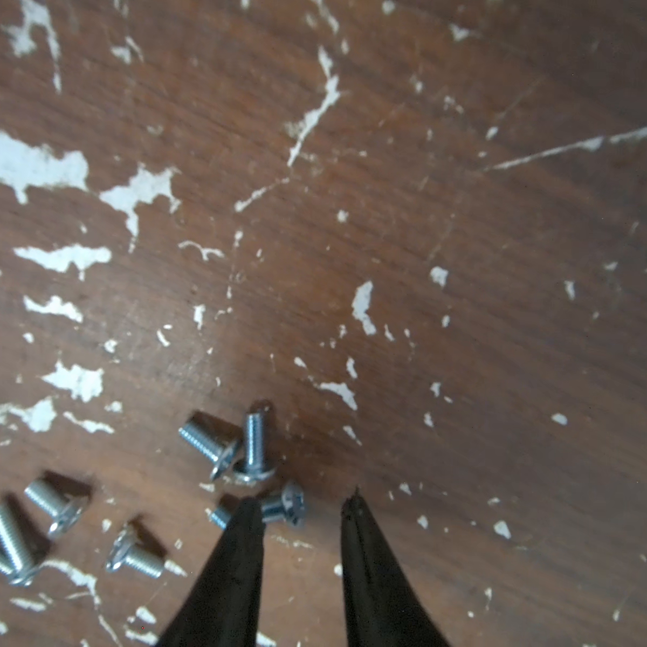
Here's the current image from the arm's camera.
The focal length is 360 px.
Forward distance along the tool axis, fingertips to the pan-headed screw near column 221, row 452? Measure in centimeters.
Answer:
0.6 centimeters
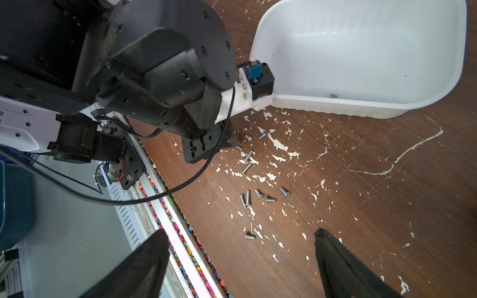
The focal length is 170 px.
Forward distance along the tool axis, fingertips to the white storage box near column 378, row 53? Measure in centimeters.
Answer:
23.4 centimeters
